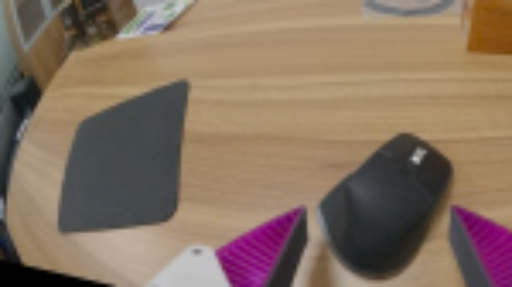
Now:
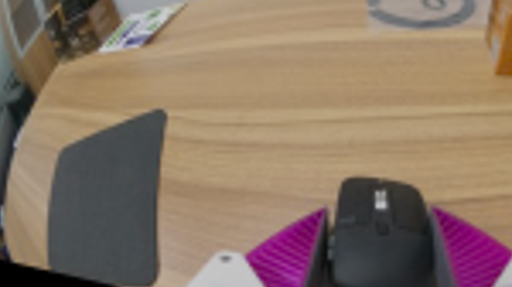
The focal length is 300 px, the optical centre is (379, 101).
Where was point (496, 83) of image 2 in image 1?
[466, 57]
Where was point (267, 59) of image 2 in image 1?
[277, 40]
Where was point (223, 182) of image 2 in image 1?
[240, 130]
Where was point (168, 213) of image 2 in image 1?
[191, 158]
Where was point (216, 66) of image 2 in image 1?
[233, 46]
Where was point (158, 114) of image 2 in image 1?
[182, 83]
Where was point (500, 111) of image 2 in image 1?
[468, 77]
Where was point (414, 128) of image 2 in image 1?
[396, 88]
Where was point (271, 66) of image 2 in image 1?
[280, 45]
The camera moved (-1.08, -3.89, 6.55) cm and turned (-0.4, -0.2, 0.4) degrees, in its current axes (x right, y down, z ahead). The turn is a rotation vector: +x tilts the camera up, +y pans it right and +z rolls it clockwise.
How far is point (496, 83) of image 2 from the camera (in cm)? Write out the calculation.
In image 1: (466, 57)
Lens distortion: too large to triangulate
Depth by eye ≈ 29.0 cm
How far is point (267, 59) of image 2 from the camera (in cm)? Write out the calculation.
In image 1: (277, 40)
Lens distortion: too large to triangulate
Depth by eye ≈ 33.2 cm
